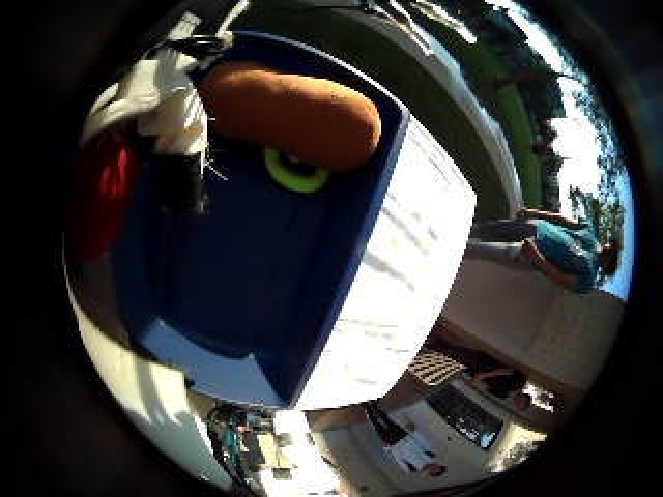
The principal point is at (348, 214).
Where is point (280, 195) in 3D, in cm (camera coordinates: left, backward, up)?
(8.0, -17.8, 3.9)

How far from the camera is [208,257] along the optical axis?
14.8cm

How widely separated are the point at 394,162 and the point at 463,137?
2.28m

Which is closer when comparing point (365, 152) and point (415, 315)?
point (365, 152)

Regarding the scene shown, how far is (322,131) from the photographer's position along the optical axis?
11.1 cm

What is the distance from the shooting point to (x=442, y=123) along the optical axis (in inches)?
52.59

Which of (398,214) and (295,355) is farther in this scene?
(398,214)

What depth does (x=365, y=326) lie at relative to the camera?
0.26 m

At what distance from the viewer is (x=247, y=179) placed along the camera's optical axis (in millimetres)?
160

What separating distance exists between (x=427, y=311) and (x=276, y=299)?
0.35 m

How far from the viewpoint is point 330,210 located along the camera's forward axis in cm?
18.6

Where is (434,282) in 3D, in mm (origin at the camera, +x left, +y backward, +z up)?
(-207, -331, -129)

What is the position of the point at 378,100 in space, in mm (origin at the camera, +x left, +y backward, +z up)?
(-32, -132, 134)

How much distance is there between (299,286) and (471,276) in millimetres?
1855

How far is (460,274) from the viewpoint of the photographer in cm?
145.1

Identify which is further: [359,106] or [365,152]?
[365,152]

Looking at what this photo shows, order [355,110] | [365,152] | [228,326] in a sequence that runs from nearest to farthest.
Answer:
1. [355,110]
2. [365,152]
3. [228,326]

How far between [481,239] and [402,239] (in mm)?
1588

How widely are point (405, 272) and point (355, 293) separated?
108mm

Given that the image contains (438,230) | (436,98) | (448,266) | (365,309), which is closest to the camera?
(365,309)

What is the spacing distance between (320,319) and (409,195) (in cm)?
24.3

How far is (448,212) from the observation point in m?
0.33

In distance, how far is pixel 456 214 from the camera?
0.34 meters
